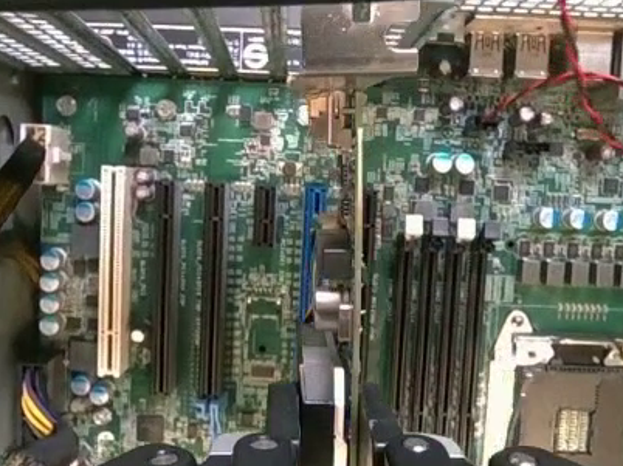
[INFO] the CPU socket @ (583, 412) distance from lens (cm): 26.5
[INFO] the gpu @ (326, 376) distance from lens (cm): 14.5
[INFO] point (104, 438) distance from lens (cm): 25.8
[INFO] point (78, 330) distance from lens (cm): 25.4
